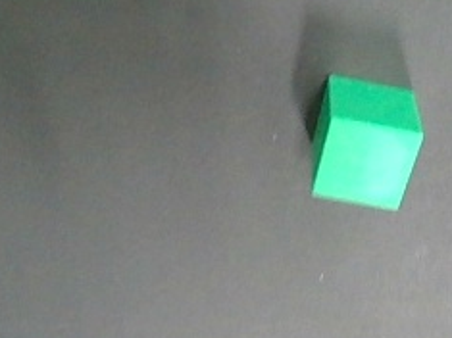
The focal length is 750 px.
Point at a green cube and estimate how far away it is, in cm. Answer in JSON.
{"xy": [370, 129], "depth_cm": 26.9}
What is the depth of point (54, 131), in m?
0.30
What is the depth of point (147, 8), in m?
0.27
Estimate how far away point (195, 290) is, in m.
0.36
